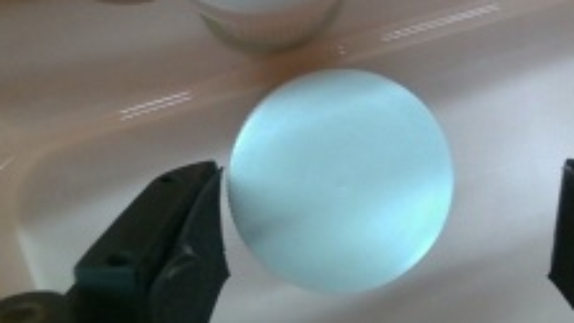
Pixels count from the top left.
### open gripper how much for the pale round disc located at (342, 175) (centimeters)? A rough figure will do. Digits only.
3

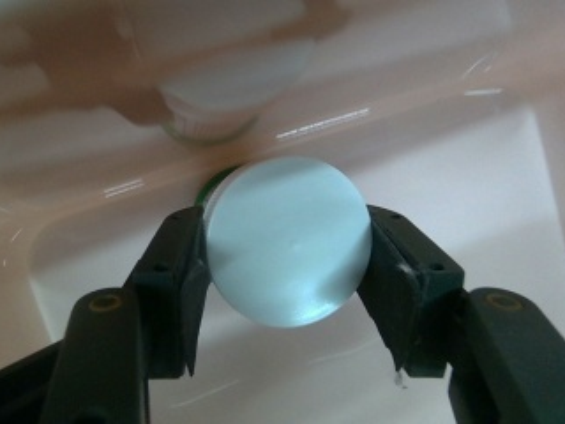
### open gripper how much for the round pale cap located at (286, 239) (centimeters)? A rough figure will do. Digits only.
4

